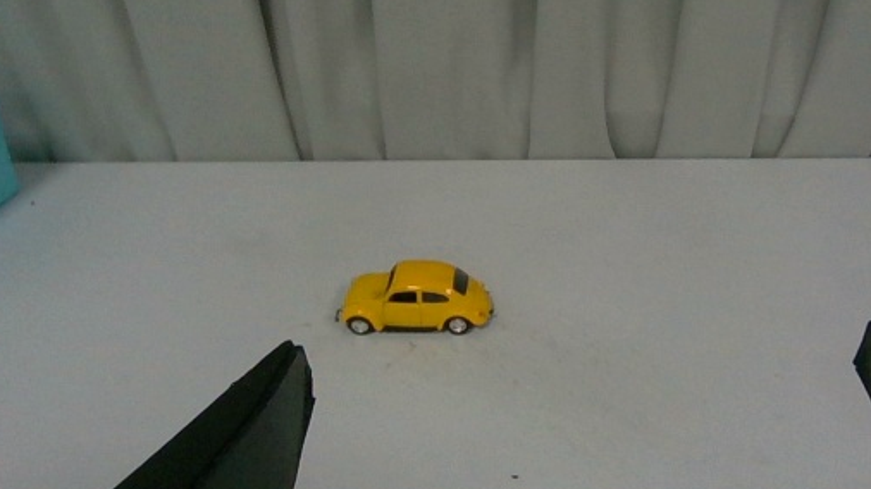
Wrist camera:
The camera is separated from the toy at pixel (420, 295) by 45.6 cm.
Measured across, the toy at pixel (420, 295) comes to 4.7 cm.
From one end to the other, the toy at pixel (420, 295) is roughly 10.0 cm.
